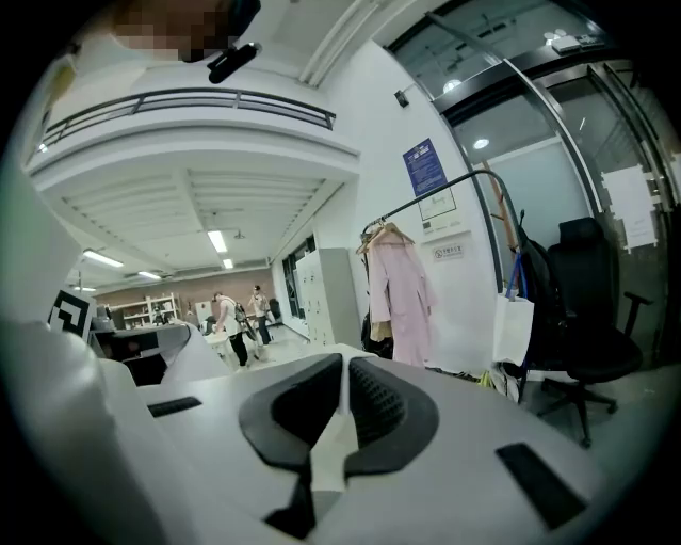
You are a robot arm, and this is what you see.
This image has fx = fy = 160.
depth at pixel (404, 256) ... 3.6 feet
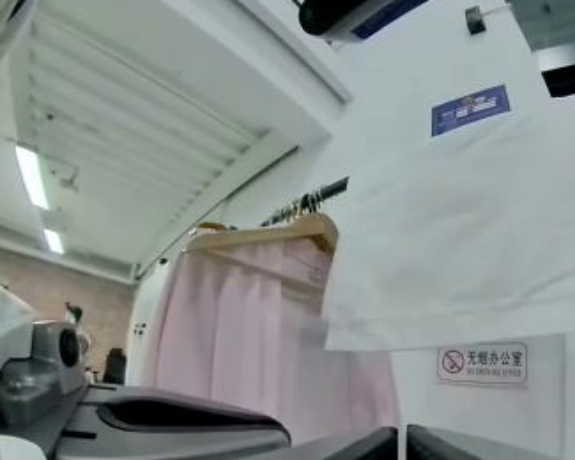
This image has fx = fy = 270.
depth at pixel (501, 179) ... 0.8 feet
